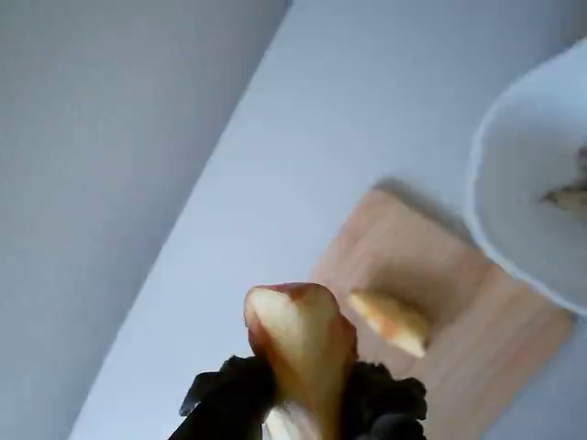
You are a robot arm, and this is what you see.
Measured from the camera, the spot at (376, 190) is 25.2cm away.
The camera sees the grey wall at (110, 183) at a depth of 33.4cm.
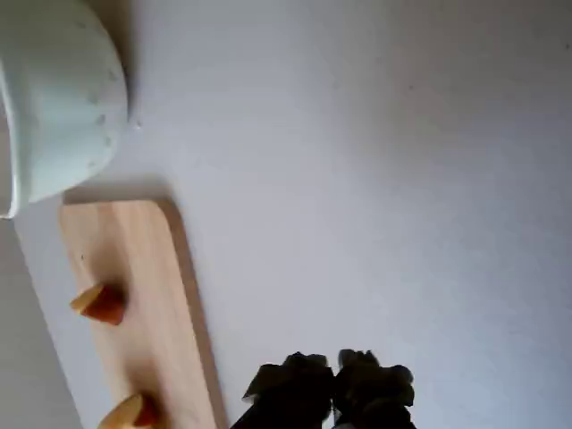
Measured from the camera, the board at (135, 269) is 19.3cm away.
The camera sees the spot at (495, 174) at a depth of 8.0cm.
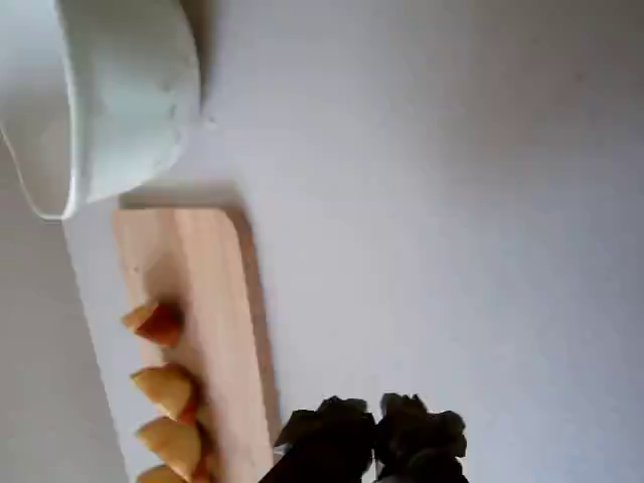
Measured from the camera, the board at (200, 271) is 18.2cm away.
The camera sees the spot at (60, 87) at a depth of 18.0cm.
